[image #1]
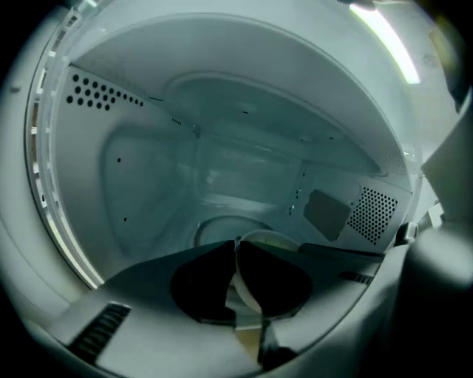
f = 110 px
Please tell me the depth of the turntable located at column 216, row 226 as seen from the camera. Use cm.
21.1 cm
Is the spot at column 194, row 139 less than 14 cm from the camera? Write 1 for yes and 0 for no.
0
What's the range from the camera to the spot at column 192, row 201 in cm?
26.1 cm
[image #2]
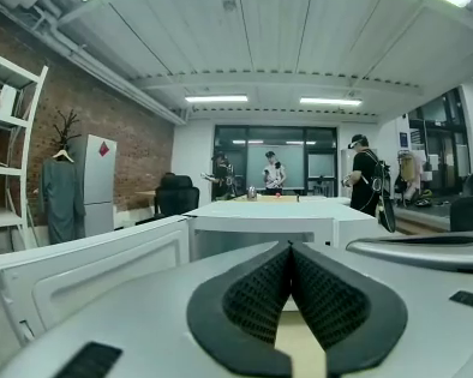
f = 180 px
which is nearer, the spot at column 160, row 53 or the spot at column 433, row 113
the spot at column 160, row 53
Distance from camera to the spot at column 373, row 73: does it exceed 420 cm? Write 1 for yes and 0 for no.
0
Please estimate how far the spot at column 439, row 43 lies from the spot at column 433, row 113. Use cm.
411.5 cm
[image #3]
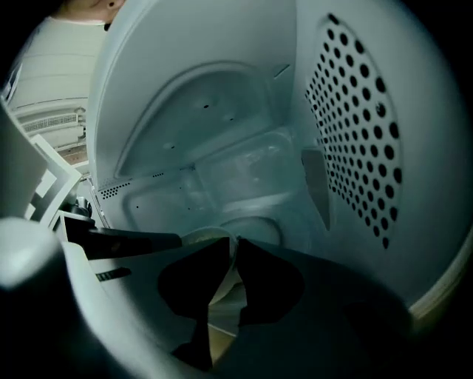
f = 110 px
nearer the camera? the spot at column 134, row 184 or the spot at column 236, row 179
the spot at column 134, row 184
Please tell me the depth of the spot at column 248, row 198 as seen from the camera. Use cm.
31.6 cm
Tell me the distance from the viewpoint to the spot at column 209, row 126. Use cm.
15.6 cm
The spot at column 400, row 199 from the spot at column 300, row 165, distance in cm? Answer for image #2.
282.8 cm
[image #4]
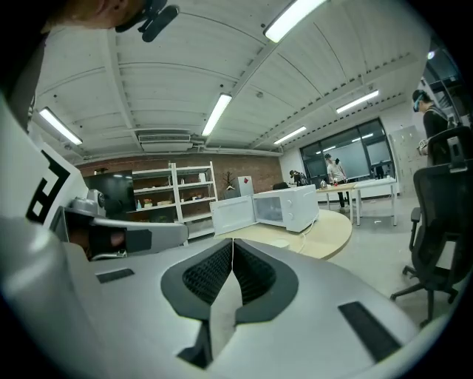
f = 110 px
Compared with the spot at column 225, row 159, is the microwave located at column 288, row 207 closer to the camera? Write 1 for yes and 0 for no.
1
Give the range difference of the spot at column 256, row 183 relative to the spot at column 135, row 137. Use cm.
240.8 cm
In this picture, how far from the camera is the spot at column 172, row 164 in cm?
249.7 cm
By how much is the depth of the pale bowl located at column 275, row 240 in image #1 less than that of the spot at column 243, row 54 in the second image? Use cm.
211.0 cm
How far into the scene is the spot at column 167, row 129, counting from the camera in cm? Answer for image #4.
214.4 cm
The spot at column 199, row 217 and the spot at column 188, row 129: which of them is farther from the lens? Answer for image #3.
the spot at column 199, row 217
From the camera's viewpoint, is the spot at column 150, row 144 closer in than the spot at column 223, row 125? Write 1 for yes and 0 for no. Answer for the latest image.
1
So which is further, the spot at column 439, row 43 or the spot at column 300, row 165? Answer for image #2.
the spot at column 300, row 165
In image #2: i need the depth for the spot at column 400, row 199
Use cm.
345.5 cm
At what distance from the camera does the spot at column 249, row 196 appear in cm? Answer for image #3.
31.3 cm
